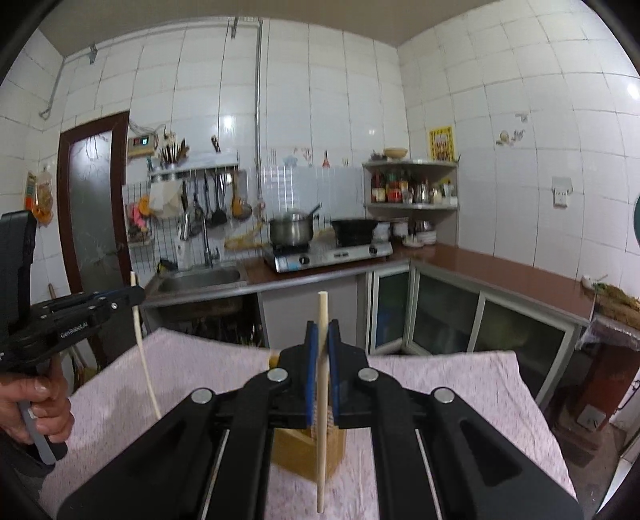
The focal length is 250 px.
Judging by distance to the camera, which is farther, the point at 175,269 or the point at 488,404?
the point at 175,269

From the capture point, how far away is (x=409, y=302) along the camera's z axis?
4.915 ft

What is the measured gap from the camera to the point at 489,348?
3.204ft

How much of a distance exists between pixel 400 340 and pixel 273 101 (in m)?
1.914

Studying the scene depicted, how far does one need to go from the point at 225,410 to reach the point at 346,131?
1.993 m

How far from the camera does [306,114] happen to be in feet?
5.165

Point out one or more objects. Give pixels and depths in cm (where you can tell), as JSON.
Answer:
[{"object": "holder", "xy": [304, 448], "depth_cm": 23.1}, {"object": "brown door", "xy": [92, 200]}]

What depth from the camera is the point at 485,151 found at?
1.303 metres

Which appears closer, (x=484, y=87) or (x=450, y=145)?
(x=484, y=87)

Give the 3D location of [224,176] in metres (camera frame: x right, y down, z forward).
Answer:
(-0.609, -0.545, 1.407)

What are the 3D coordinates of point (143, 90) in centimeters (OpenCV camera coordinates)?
(-122.9, -119.1, 104.0)

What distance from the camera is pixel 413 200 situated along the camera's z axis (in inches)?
67.00

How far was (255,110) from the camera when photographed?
1426 mm

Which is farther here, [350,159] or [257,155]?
[350,159]

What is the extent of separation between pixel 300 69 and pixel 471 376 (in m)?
2.079

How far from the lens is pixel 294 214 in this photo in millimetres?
1307

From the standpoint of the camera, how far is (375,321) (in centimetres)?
144.7

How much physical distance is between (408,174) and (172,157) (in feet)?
5.684
